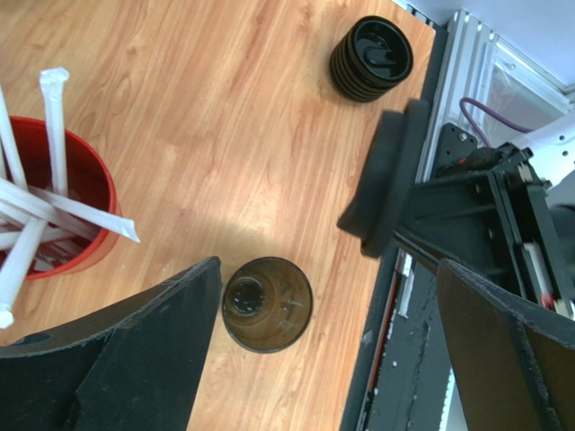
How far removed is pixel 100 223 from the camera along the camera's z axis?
26.2 centimetres

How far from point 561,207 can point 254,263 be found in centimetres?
25.2

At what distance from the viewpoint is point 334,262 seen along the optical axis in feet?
1.63

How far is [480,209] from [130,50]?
40.0 centimetres

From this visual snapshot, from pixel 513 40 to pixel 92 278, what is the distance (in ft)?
2.48

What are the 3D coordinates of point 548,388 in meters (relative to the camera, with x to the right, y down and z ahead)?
(0.049, 0.032, 0.066)

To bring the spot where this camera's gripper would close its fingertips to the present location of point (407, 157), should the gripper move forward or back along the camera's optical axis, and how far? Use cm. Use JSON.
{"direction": "forward", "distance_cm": 2.2}

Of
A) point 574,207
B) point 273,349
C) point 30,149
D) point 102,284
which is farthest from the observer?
point 102,284

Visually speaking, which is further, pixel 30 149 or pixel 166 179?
pixel 166 179

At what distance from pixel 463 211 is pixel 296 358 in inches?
12.13

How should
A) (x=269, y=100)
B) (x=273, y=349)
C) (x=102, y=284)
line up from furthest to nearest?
(x=269, y=100) → (x=102, y=284) → (x=273, y=349)

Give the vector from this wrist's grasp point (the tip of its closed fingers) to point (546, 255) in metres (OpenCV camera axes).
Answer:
(0.131, 0.003, 0.055)

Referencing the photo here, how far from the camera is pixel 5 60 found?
40.2 centimetres

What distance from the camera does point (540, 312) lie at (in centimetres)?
8.8

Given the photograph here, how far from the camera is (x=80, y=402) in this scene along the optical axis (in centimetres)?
6.9

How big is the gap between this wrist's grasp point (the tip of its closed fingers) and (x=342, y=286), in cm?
36.0

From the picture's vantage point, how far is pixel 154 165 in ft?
1.43

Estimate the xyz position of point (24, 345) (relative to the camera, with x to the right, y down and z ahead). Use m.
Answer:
(-0.046, 0.023, 0.073)

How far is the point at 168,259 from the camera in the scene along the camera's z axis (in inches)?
16.94

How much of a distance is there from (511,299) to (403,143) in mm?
95

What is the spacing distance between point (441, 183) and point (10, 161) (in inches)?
11.24

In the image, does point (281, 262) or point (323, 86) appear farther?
point (323, 86)

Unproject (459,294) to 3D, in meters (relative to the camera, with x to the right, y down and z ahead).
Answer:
(0.053, 0.024, 0.114)

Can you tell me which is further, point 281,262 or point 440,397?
point 440,397

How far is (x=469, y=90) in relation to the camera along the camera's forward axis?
24.16 inches

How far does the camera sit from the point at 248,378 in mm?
444

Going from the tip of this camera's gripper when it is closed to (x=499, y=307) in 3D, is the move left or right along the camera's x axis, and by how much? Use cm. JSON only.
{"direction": "right", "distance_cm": 3.5}
